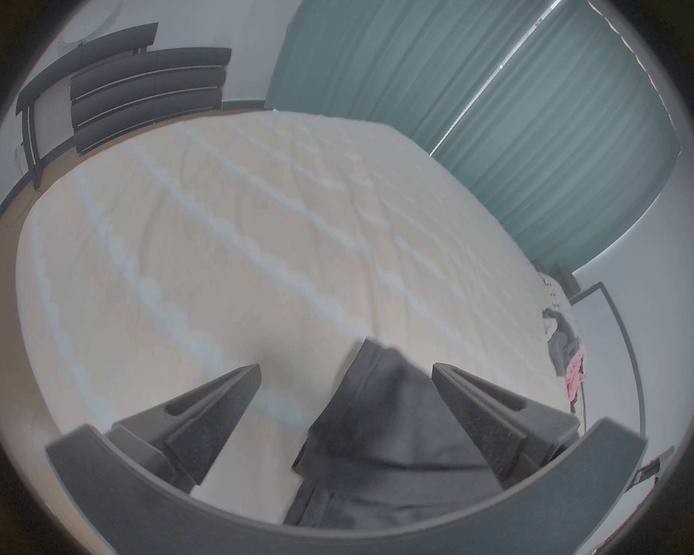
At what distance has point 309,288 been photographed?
15.0 centimetres

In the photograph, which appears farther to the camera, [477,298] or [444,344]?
[477,298]

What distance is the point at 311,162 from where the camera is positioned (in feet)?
0.856

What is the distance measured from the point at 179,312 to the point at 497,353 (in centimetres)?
38.0

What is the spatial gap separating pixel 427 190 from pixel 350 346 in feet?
1.565

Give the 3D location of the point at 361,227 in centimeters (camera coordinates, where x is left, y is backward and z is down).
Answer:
(-1.8, -22.1, -6.1)

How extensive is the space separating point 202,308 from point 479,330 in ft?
1.061

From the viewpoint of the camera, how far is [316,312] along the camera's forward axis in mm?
141

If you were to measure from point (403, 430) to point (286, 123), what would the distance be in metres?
0.515

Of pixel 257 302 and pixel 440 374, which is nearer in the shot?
pixel 440 374

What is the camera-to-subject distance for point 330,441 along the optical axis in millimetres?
95

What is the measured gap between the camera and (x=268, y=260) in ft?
0.480

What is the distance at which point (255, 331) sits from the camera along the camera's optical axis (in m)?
0.114

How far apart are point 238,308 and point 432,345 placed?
18.1 cm

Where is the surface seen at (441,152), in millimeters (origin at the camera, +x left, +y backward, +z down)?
(-701, -1130, -923)

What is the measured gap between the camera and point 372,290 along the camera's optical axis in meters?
0.177

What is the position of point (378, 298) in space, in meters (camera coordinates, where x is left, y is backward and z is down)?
(-0.030, -0.176, 0.020)

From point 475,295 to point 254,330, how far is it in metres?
0.325

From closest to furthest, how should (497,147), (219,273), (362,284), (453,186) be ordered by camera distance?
(219,273), (362,284), (453,186), (497,147)

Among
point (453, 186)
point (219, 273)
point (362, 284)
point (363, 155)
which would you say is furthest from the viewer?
point (453, 186)

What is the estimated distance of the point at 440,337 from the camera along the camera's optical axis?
18.9 centimetres

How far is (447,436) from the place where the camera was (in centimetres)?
12.6
